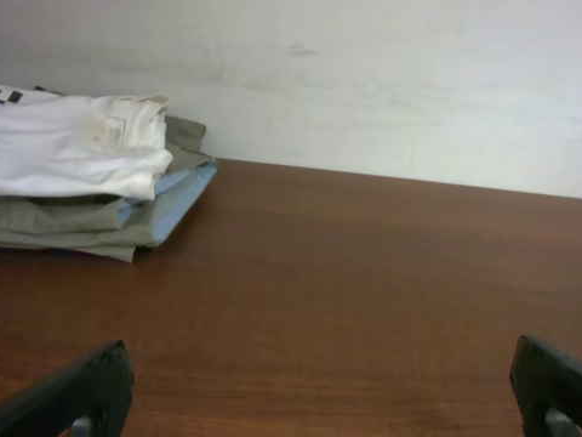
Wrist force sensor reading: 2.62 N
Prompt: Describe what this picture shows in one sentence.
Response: A stack of folded cloth items, with a white one on top, sits on a brown wooden surface against a pale wall, with dark gripper fingers at the lower corners.

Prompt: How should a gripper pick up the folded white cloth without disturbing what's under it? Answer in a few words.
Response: Pinch it gently and lift slowly.

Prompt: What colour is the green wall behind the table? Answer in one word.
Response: White

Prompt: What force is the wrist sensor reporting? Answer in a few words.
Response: 2.62 N

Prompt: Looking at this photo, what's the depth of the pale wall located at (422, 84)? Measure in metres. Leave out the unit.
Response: 0.556

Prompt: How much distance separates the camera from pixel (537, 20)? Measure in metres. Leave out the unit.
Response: 0.497

